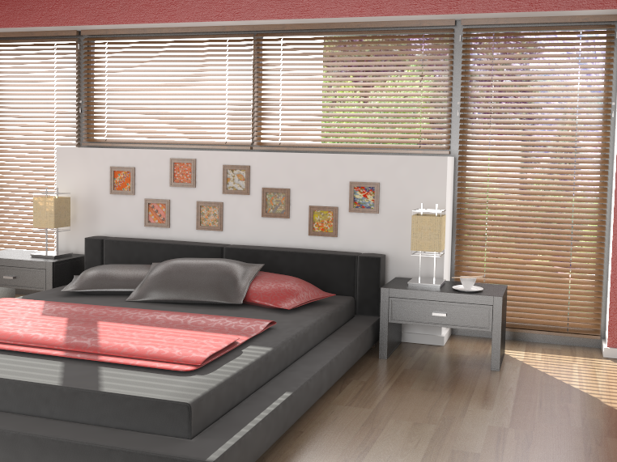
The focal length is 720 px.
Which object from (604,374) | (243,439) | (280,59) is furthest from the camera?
(280,59)

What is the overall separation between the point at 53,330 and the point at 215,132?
2298mm

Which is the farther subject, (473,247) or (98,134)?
(98,134)

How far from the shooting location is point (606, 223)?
4.45 meters

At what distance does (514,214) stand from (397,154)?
877 millimetres

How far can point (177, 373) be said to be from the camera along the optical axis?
290 cm

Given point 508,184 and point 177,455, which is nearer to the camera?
point 177,455

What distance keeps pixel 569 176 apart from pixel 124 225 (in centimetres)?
310

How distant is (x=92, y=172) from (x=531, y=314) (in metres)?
3.25

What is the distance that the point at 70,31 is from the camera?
5571 millimetres

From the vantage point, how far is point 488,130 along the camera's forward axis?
4623 millimetres

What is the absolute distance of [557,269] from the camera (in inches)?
179

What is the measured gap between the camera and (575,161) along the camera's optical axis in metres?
4.51

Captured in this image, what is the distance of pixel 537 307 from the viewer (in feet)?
15.1

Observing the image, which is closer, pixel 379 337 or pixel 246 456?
pixel 246 456

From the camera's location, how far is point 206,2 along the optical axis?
500 centimetres

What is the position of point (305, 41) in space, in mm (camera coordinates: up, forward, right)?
(1340, 5036, -20)

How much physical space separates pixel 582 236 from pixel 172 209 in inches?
110

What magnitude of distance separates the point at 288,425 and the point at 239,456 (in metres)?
0.49

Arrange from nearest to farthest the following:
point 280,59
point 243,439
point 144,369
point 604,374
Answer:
point 243,439 < point 144,369 < point 604,374 < point 280,59

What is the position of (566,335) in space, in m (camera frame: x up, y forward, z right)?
(-0.67, 4.55, 1.65)

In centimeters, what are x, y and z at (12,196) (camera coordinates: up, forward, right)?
(28, 590, -237)

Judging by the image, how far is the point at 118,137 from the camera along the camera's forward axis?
552cm
